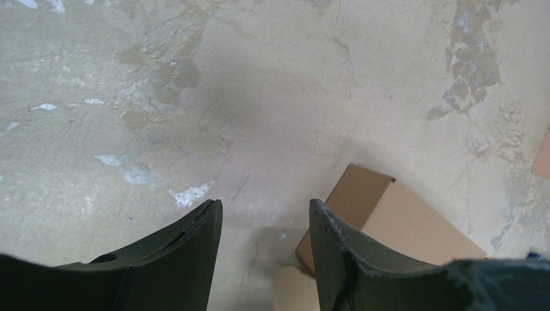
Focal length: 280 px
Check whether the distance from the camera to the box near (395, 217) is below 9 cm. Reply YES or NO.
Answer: NO
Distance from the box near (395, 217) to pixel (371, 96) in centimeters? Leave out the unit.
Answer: 10.4
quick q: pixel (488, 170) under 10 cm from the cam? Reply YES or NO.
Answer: NO
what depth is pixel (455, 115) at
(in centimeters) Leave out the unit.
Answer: 29.1
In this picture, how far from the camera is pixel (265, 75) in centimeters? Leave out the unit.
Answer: 19.9
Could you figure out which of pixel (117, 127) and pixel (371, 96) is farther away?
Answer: pixel (371, 96)
